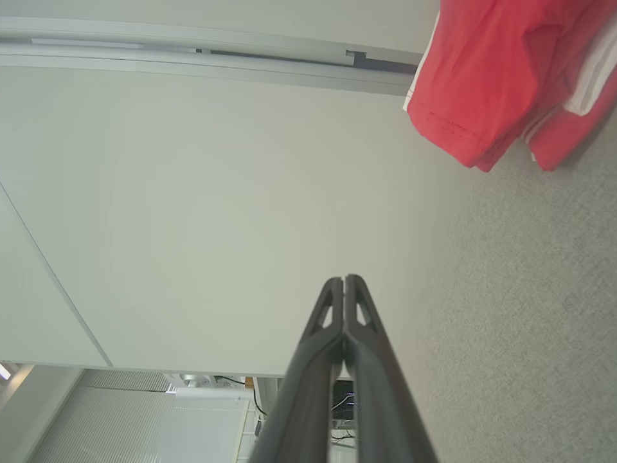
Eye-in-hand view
Relative to the camera, pixel (457, 128) sits at a depth of 20.5cm.
In terms of distance to the camera, between pixel (505, 218) and the garment at (476, 83) the larger belongs to pixel (505, 218).
Looking through the camera, pixel (533, 71) is about 16.6cm away.
Depth comparison of pixel (529, 294) and pixel (600, 206): the farther is pixel (529, 294).
The distance separating the garment at (476, 83) and pixel (597, 373) is roughly 18.2cm.
